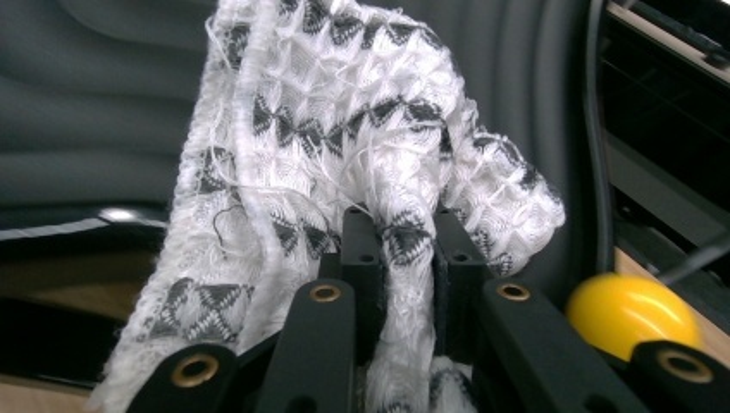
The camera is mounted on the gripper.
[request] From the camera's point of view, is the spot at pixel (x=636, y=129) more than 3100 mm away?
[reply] no
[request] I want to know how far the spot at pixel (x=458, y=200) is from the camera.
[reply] around 116 mm
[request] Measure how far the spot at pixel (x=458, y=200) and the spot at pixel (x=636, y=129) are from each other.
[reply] around 1667 mm
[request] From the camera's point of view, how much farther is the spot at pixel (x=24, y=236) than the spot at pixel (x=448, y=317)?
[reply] around 105 mm
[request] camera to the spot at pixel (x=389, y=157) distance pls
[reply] around 96 mm
